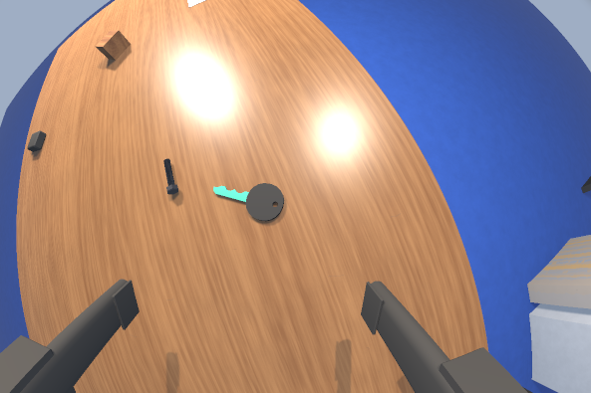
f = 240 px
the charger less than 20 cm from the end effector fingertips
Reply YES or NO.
NO.

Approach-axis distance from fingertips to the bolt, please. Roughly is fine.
Approximately 9 cm.

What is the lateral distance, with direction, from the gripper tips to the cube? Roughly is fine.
22 cm to the left.

